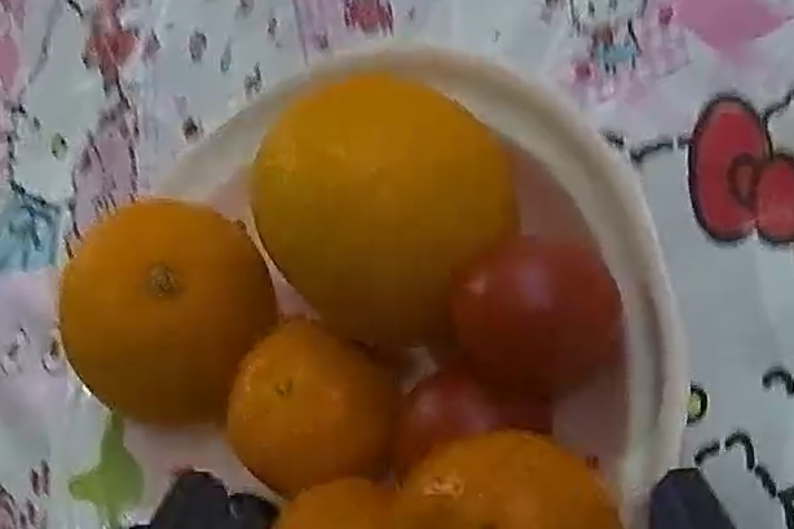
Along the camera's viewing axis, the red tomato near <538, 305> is 5.8 inches out.
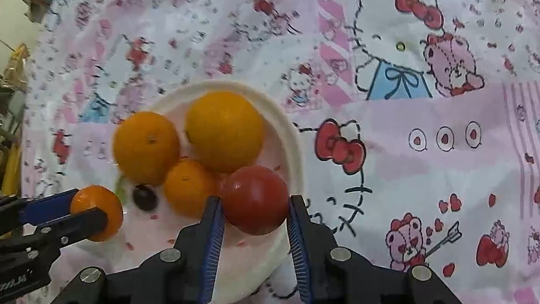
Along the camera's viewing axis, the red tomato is 4.1 inches out.
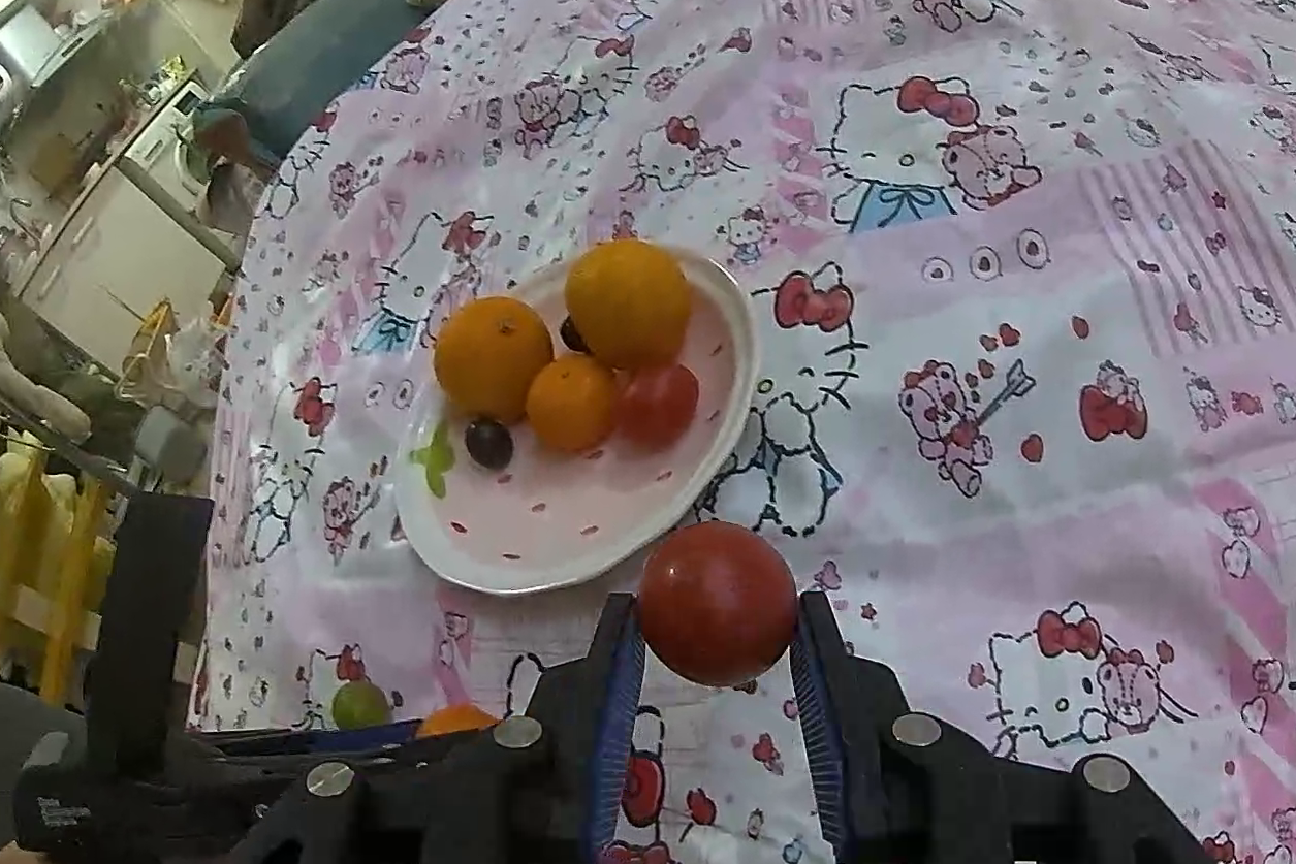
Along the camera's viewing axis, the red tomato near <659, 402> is 10.6 inches out.
